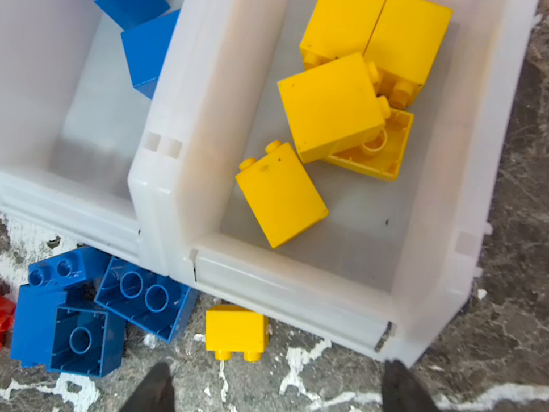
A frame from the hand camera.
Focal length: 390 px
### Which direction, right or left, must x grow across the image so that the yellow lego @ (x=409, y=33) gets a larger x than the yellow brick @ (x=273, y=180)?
right

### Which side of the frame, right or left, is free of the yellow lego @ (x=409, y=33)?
left

